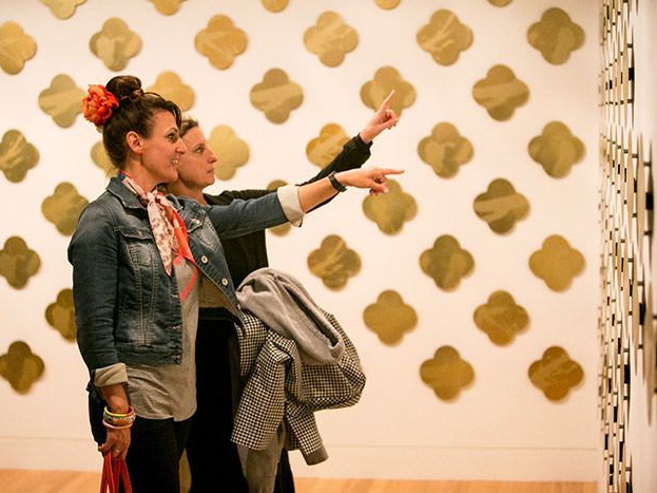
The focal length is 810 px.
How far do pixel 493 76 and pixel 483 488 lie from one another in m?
1.56

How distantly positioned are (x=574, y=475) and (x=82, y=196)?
88.2 inches

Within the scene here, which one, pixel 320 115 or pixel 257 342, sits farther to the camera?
pixel 320 115

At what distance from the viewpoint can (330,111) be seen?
3172 millimetres

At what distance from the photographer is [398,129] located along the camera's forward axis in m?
3.14

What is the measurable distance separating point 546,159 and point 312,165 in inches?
35.1

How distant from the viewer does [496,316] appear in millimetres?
3126

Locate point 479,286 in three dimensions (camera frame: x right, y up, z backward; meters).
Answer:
(0.58, -0.15, -3.13)

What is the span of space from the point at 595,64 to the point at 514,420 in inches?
54.1

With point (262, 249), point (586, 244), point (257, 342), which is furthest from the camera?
point (586, 244)

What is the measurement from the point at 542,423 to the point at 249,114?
1657 mm

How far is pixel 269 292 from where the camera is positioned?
2.07 metres

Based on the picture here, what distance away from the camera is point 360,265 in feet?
10.5

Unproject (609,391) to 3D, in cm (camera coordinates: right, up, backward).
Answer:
(78, -40, -227)

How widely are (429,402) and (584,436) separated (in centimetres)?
60

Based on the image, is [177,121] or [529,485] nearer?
[177,121]

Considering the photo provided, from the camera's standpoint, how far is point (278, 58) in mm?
3192

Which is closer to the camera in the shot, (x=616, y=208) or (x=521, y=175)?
(x=616, y=208)

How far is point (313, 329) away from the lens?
6.86 feet

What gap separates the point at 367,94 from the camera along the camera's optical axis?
10.3ft

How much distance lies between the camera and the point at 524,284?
10.2 feet

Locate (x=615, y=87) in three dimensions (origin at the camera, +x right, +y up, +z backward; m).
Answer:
(0.72, 0.40, -2.05)

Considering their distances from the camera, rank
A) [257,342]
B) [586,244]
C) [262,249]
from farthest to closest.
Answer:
[586,244]
[262,249]
[257,342]
